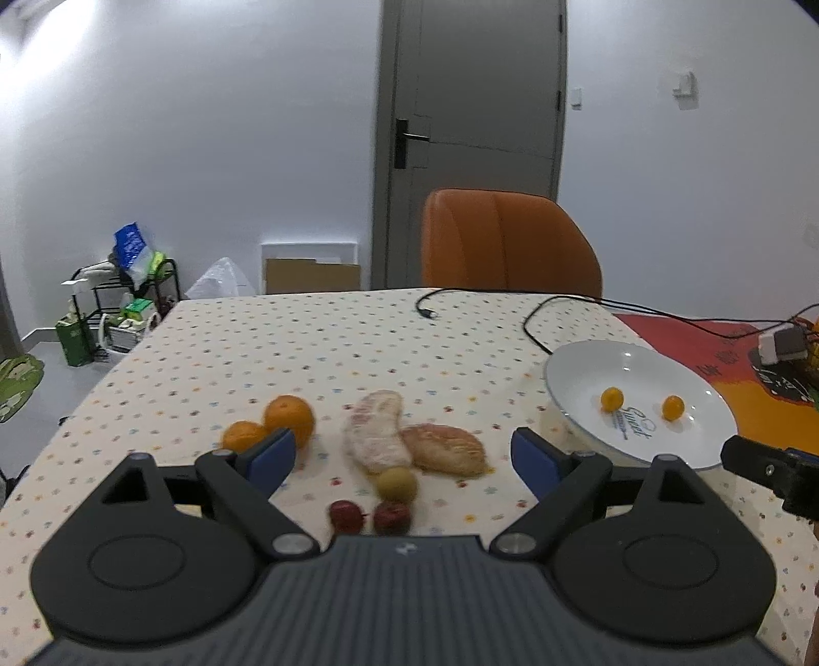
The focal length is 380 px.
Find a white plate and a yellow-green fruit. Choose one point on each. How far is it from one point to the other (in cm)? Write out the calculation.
White plate: pixel (578, 371), depth ≈ 36.1 cm
Yellow-green fruit: pixel (396, 484), depth ≈ 22.9 cm
Offset in the image plane ≈ 19.1 cm
Depth offset = 36.1 - 22.9 = 13.2 cm
Straight-line distance = √(offset in the image plane² + depth offset²) = √(19.1² + 13.2²) = 23.2 cm
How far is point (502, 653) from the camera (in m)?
0.035
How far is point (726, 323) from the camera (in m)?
0.583
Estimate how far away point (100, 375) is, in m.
1.496
